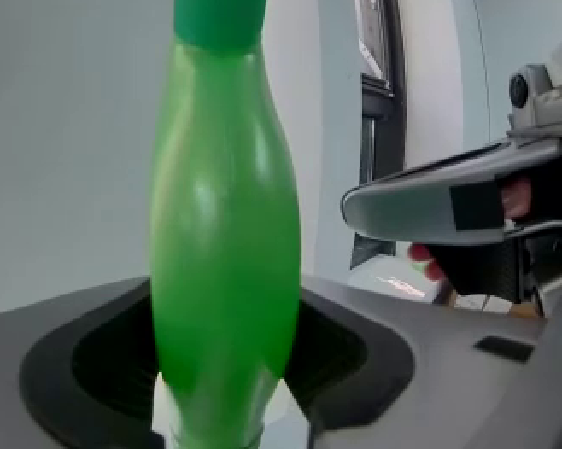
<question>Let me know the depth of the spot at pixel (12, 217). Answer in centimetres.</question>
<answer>Close to 22.5 cm.</answer>
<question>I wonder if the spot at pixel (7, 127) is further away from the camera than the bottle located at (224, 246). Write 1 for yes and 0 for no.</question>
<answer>1</answer>
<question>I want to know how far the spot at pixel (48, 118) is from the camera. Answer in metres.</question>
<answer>Estimated at 0.223 m.</answer>
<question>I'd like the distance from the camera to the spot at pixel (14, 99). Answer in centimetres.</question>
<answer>Roughly 18.4 cm from the viewpoint.</answer>
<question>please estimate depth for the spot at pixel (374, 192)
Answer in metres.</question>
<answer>The spot at pixel (374, 192) sits about 0.114 m away.</answer>
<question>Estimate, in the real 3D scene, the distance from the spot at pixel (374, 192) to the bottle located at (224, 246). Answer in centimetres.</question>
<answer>Straight line: 7.7 cm.</answer>
